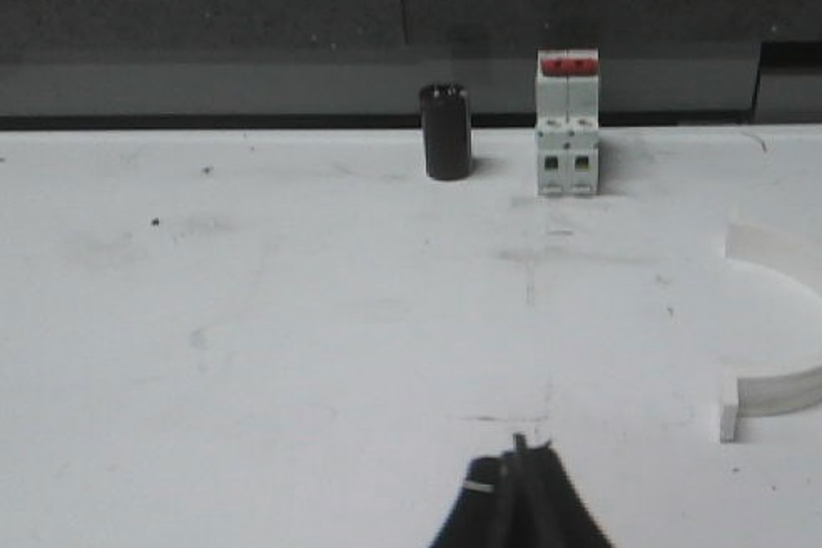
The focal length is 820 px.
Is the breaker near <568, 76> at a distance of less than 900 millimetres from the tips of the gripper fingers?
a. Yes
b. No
a. Yes

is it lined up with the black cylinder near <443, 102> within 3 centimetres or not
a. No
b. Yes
a. No

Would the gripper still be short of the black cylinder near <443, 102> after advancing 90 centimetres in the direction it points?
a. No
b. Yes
a. No

